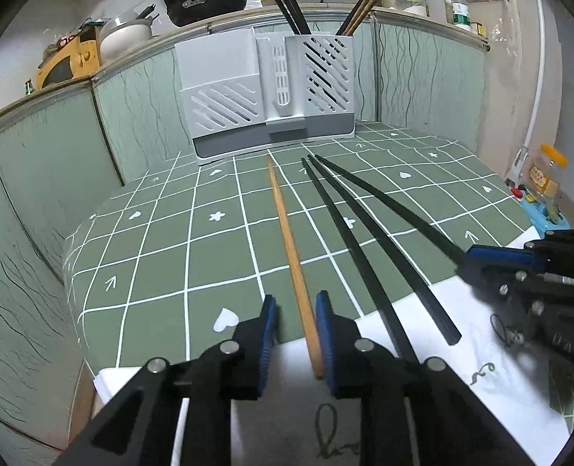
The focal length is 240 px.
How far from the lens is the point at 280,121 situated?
0.977ft

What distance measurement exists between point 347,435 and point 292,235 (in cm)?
13.2

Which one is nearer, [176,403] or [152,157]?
[176,403]

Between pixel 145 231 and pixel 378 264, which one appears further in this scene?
pixel 145 231

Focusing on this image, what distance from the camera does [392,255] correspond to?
0.145 meters

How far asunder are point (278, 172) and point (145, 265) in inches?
6.50

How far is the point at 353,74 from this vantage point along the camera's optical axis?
275mm

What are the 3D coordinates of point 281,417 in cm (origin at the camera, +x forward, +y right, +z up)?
(7.9, -0.3, -7.8)

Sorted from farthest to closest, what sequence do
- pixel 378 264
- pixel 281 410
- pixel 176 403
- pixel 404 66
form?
pixel 404 66
pixel 378 264
pixel 281 410
pixel 176 403

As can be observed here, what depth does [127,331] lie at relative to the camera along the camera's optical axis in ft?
0.385

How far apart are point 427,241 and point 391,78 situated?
61.6 cm

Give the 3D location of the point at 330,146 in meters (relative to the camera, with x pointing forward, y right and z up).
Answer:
(0.306, 0.059, 0.118)

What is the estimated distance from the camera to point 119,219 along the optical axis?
0.739ft

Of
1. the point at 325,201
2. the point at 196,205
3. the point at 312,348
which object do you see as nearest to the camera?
the point at 312,348

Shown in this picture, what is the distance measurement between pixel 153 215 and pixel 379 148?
29.0cm

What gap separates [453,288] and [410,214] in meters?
0.077

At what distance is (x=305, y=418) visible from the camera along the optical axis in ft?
0.255

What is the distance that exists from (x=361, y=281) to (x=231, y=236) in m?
0.100

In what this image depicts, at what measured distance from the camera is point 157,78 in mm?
522

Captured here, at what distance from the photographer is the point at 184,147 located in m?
0.675

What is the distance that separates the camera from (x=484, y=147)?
23.81 inches

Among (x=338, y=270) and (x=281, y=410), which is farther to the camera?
(x=338, y=270)

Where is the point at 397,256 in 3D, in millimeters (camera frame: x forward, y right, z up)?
(143, 72, -15)
